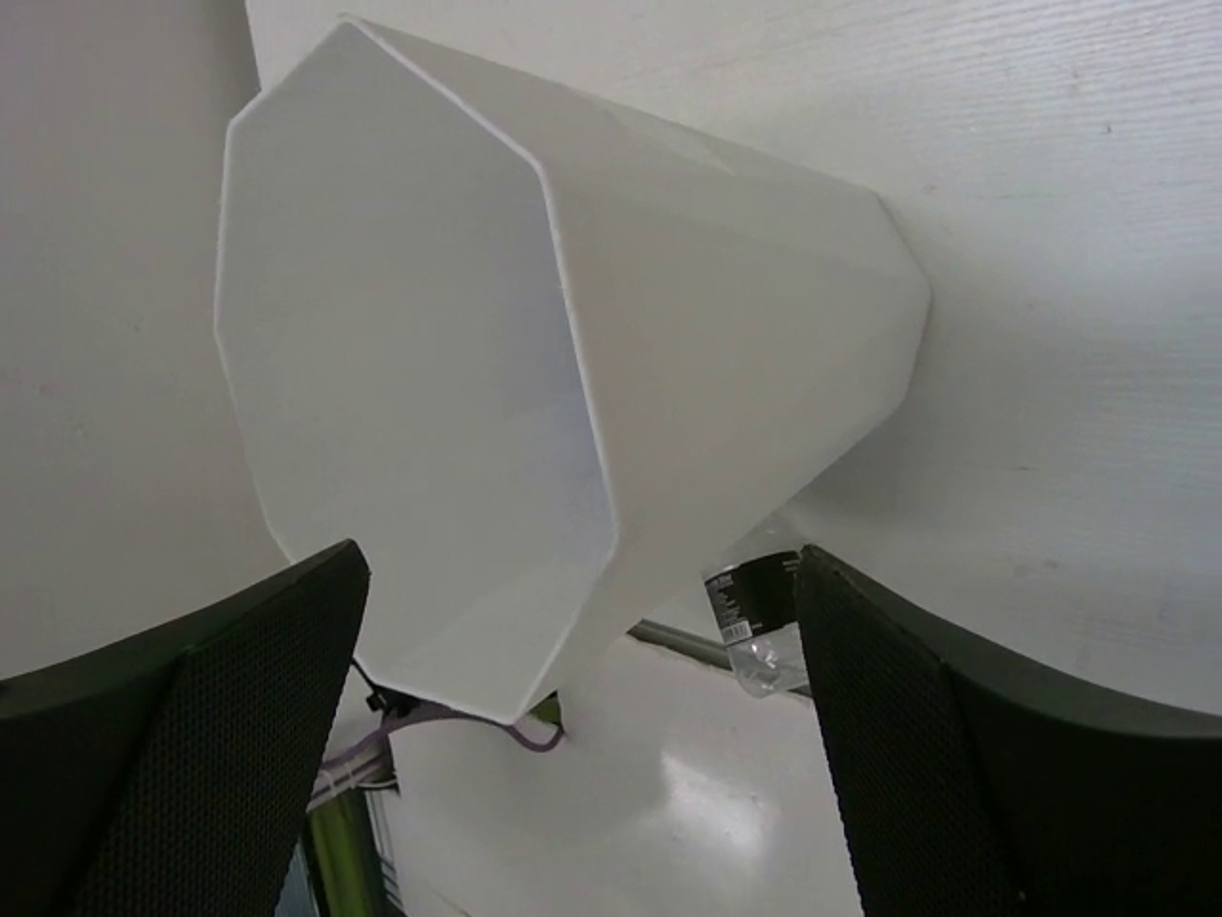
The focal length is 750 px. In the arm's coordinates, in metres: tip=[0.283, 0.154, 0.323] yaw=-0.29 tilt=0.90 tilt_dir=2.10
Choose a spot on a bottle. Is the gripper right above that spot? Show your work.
Bottle: at (753, 577)
Going straight down, the gripper lands at: (1026, 361)
Offset right in the image ≈ -0.114 m
Offset up in the image ≈ -0.136 m
Image right, in the arm's axes = (cos(yaw), sin(yaw)) = (cos(-0.29), sin(-0.29)) = (0.958, -0.286)
Image up, in the arm's axes = (-sin(yaw), cos(yaw)) = (0.286, 0.958)
Move = offset right × image right + offset up × image up = -0.114 × (0.958, -0.286) + (-0.136) × (0.286, 0.958) = (-0.148, -0.098) m
New position = tip + move = (0.283, 0.154) + (-0.148, -0.098) = (0.135, 0.056) m
Distance to move = √((-0.148)² + (-0.098)²) = 0.178 m
Lined up (within 0.02 m)? 0.178 ≥ 0.02, so no
